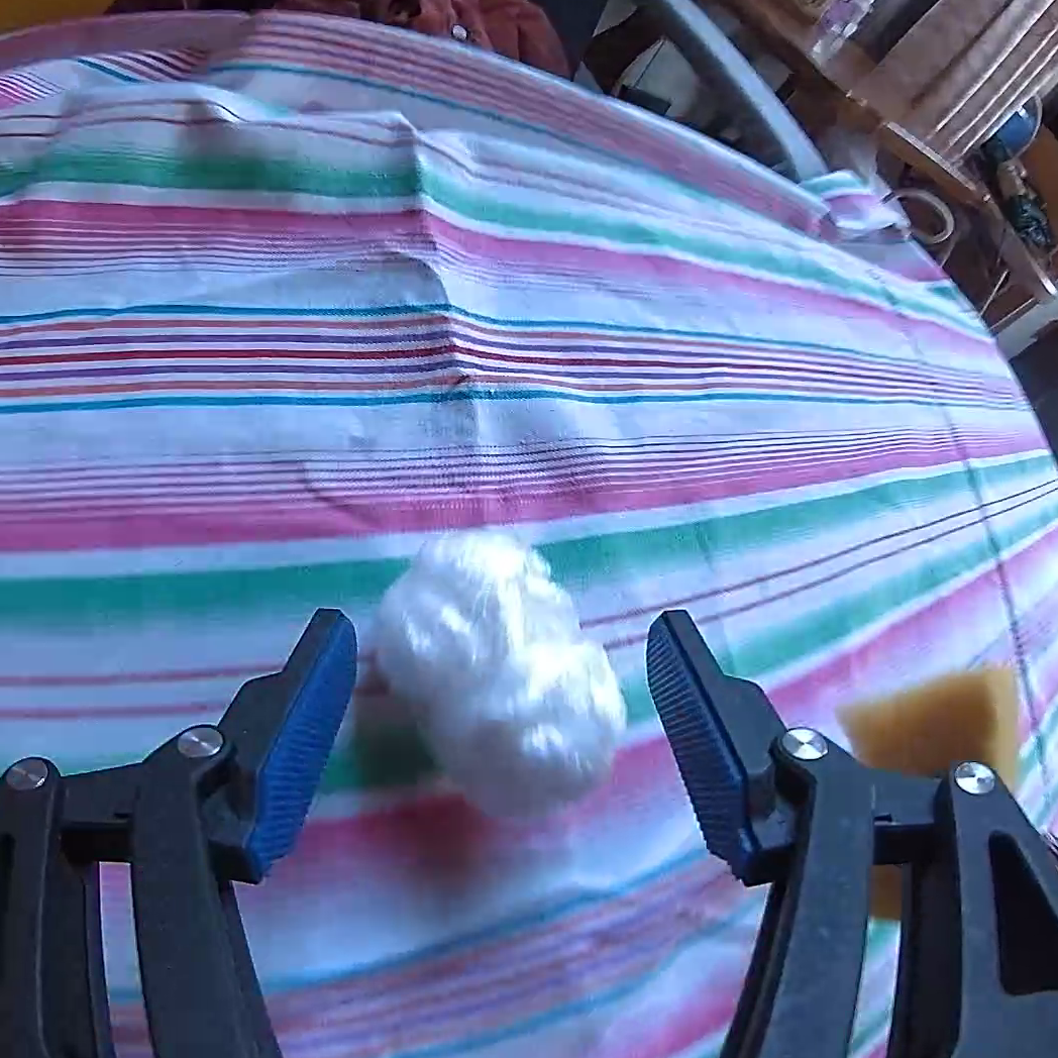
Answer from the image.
From where this photo was taken, how far away is the crumpled white plastic wad, in inches? Return JSON.
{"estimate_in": 4.7}

From this photo, how wide is the crumpled white plastic wad, in inches? Return JSON.
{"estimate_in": 1.6}

Estimate the distance from the camera to the striped tablecloth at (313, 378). Use inches. Return JSON.
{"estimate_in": 6.6}

